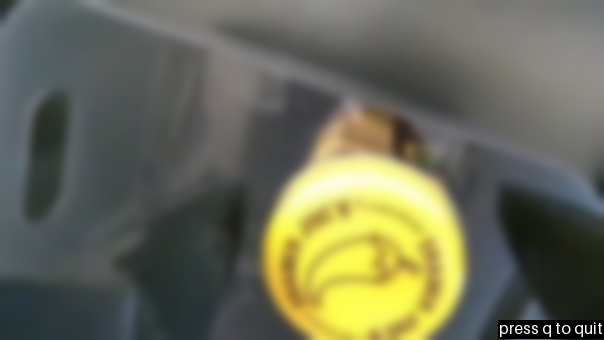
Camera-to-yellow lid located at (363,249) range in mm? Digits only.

86

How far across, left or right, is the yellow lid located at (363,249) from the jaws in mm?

left 5

